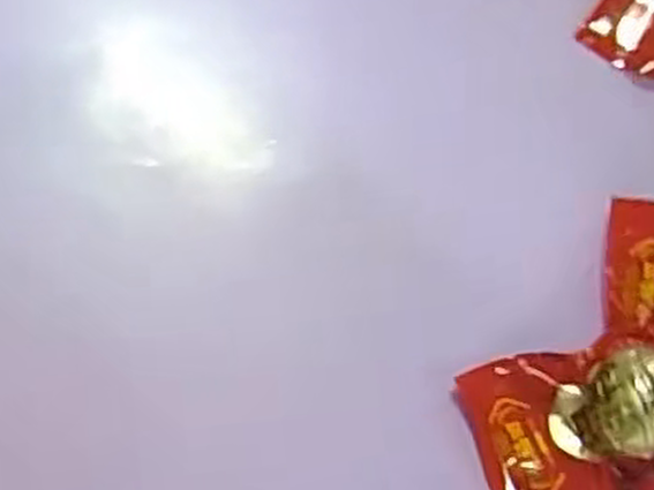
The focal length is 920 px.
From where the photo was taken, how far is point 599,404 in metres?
0.47

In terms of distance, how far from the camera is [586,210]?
51.1cm

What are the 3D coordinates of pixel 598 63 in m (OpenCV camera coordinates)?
(0.147, -0.098, 0.540)

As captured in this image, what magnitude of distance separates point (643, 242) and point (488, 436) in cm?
13.1

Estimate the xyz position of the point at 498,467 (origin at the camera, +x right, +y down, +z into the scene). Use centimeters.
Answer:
(8.7, 11.4, 47.7)

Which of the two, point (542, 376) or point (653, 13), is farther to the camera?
point (653, 13)

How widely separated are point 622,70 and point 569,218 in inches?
3.65

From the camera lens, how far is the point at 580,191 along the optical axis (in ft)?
1.68

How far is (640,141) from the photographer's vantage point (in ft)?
1.73

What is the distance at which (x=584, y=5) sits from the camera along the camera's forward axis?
1.798 feet

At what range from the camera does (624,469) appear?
0.47 m

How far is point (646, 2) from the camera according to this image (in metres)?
0.55

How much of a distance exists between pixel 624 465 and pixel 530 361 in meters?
0.07

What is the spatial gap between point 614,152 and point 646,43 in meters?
0.07

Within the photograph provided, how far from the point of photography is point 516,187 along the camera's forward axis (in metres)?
0.51

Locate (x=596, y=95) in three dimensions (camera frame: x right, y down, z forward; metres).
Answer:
(0.145, -0.080, 0.533)

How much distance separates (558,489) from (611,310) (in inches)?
4.07

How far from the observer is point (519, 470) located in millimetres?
474

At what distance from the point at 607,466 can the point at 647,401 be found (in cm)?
4.1
